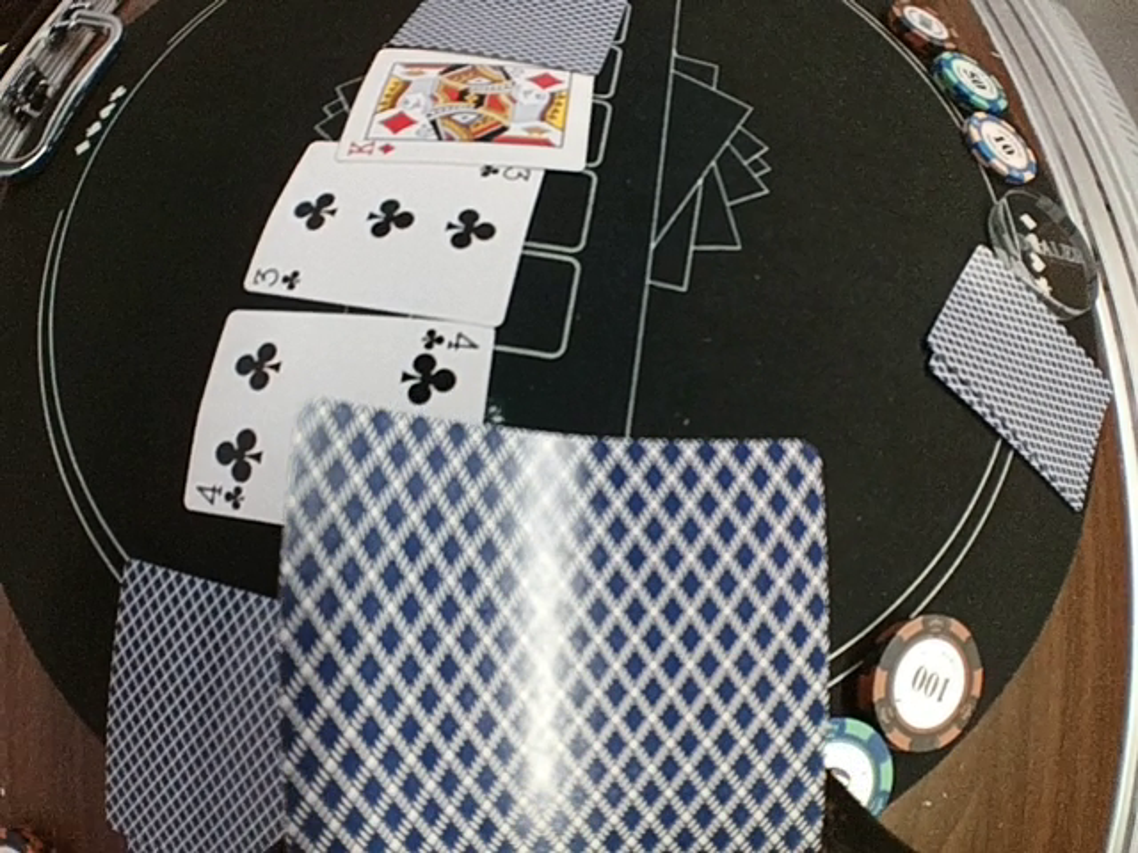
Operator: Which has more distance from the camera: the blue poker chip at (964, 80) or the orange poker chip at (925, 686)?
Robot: the blue poker chip
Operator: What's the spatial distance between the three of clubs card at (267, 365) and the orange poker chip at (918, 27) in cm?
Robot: roughly 32.4 cm
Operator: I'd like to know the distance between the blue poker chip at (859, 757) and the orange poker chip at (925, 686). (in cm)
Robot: roughly 2.8 cm
